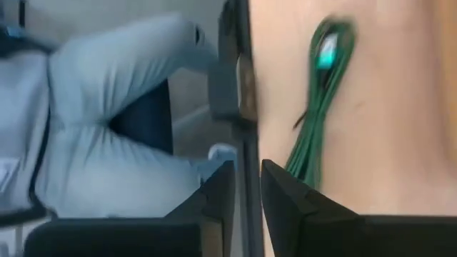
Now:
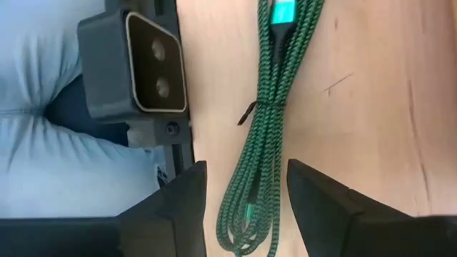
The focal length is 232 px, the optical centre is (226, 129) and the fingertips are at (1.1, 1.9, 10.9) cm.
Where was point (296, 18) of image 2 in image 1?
[333, 65]
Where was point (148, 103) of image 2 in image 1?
[243, 113]
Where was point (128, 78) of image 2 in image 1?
[236, 98]
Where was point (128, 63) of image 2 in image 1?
[236, 90]
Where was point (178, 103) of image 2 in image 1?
[254, 111]
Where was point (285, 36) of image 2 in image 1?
[326, 75]
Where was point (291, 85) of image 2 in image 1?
[330, 104]
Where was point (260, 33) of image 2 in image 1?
[310, 71]
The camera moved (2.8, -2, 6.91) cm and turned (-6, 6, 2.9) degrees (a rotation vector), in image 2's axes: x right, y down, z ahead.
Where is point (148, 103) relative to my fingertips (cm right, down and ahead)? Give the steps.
Same point in image 1: (243, 113)
Lens distortion: small
Corrected for the turn = (243, 113) rotated by (6, -6, -2.9) degrees = (217, 88)
Parallax in x = 217 - 148 = 69 px
Pixels from centre = 217 - 226 = -9 px
Depth = (focal length * move right - pixels from centre * move ahead) / parallax = (232 * 2.8 - (-9) * 6.91) / 69 = (649.6 - (-62.19)) / 69 = 711.79 / 69 = 10.3 cm
Right of the camera = (x - centre x) * depth / focal length = (148 - 226) * 10.3 / 232 = -3.5 cm
Down from the camera = (y - centre y) * depth / focal length = (103 - 129) * 10.3 / 232 = -1.2 cm
From the fingertips = (right, down, depth) - fingertips = (-3.5, -1.2, 10.3) - (1.1, 1.9, 10.9) = (-4.6, -3.1, -0.6) cm
Between the fingers? no
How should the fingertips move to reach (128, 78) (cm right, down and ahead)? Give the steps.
Same point in image 1: (236, 98)
Lens distortion: small
Corrected for the turn = (236, 98) rotated by (6, -6, -2.9) degrees = (209, 73)
Parallax in x = 209 - 128 = 81 px
Pixels from centre = 209 - 226 = -17 px
Depth = (focal length * move right - pixels from centre * move ahead) / parallax = (232 * 2.8 - (-17) * 6.91) / 81 = (649.6 - (-117.47)) / 81 = 767.07 / 81 = 9.5 cm
Right of the camera = (x - centre x) * depth / focal length = (128 - 226) * 9.5 / 232 = -4.0 cm
Down from the camera = (y - centre y) * depth / focal length = (78 - 129) * 9.5 / 232 = -2.1 cm
From the fingertips = (right, down, depth) - fingertips = (-4.0, -2.1, 9.5) - (1.1, 1.9, 10.9) = (-5.1, -4.0, -1.4) cm
Between the fingers? no
